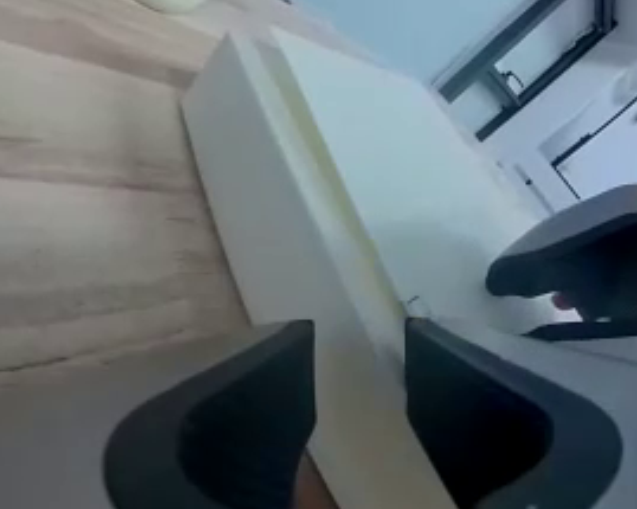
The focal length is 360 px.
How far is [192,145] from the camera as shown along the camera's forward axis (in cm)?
17.0

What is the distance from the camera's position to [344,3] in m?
0.848

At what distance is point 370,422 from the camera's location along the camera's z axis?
0.130 metres

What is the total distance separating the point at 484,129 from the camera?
210.0 cm

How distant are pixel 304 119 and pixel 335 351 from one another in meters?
0.093

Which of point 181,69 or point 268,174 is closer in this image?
point 268,174

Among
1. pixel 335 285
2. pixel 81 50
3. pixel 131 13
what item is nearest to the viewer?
pixel 335 285

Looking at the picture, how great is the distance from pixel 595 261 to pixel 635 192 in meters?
0.037

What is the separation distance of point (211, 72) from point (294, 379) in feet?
0.450

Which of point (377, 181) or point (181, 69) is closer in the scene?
point (377, 181)

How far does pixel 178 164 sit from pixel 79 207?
0.055 meters

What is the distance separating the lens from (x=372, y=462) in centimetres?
13.4

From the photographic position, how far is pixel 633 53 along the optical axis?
139.7cm

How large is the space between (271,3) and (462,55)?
129.4cm

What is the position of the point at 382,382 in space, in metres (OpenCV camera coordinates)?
(0.021, 0.045, 0.125)

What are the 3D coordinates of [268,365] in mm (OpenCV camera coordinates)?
(-13, 29, 95)

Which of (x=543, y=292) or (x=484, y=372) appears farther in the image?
(x=543, y=292)

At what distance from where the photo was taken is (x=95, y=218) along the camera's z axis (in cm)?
12.9

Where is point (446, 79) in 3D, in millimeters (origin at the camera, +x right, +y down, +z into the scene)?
(579, -776, 1399)

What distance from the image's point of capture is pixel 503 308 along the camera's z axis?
6.34 inches

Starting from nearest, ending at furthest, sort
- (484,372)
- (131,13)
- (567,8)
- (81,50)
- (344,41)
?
1. (484,372)
2. (81,50)
3. (131,13)
4. (344,41)
5. (567,8)

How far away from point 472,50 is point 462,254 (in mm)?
1551

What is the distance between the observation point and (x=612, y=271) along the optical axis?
0.142 m
